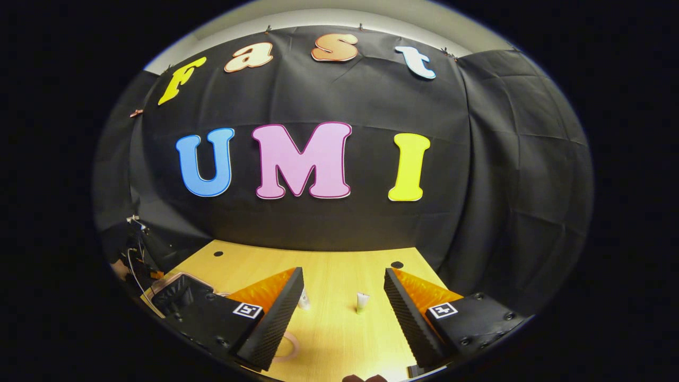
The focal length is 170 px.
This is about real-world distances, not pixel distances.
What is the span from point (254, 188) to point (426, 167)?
0.68m

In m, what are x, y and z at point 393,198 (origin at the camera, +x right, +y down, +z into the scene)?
(0.207, 0.011, 0.640)

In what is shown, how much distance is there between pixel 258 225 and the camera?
2.146 feet

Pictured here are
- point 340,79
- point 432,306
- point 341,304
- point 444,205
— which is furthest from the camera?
point 444,205

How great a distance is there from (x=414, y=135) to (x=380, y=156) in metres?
0.18

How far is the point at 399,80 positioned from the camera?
499 mm

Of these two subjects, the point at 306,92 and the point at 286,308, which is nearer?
the point at 286,308

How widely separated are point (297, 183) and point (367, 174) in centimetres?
25.8

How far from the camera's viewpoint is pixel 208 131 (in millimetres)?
479

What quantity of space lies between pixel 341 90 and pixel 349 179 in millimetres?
377

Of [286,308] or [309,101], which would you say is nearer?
[286,308]

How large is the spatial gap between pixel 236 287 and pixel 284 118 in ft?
2.38

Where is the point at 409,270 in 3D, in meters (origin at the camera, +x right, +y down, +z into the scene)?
(0.269, 0.335, 0.563)

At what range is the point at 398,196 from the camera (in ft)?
2.10

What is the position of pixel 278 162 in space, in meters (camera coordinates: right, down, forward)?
(-0.223, -0.133, 0.560)

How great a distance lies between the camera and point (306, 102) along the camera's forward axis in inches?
19.87

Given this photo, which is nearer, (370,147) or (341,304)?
(341,304)

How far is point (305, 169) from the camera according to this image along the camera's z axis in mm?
576

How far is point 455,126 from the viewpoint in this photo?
1.856ft

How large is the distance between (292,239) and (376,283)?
41.2 cm

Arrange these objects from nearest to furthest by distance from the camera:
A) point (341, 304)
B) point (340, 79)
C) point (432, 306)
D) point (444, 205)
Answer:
point (432, 306)
point (341, 304)
point (340, 79)
point (444, 205)

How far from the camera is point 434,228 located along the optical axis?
2.326ft

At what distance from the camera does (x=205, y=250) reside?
2.114ft
